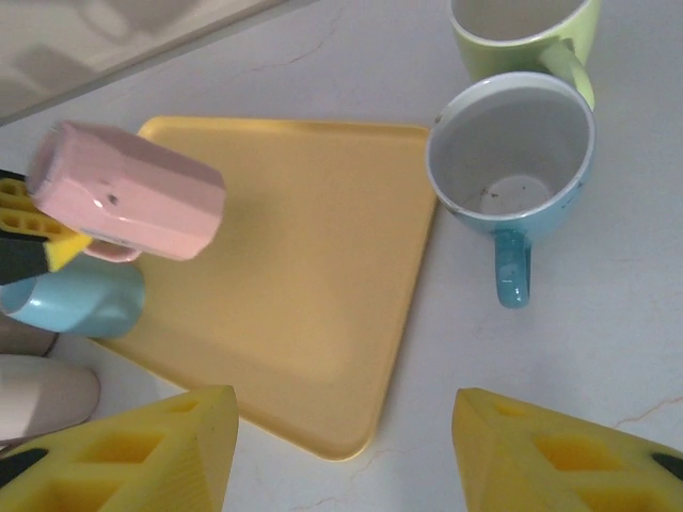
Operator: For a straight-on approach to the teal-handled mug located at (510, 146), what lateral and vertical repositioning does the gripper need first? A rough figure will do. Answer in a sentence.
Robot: Lining the jaws up with the teal-handled mug located at (510, 146) requires a translation of 108 millimetres to the right and 14 millimetres up.
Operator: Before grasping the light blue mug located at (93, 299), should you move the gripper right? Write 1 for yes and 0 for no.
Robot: 0
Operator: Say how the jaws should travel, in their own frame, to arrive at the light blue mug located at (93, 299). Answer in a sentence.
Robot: The TCP reaches the light blue mug located at (93, 299) after a tool-frame translation of 236 millimetres to the left, 141 millimetres down and 261 millimetres forward.
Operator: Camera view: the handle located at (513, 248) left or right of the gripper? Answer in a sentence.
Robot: Relative to the end effector, the handle located at (513, 248) falls on the right.
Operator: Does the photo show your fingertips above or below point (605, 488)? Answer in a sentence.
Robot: In the photo, the fingertips are above point (605, 488).
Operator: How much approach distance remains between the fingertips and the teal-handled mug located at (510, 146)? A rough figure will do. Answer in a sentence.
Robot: In the pointing direction, the distance still to close between the jaws and the teal-handled mug located at (510, 146) is 206 millimetres.
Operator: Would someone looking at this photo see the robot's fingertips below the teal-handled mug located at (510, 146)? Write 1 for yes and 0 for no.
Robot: 1.
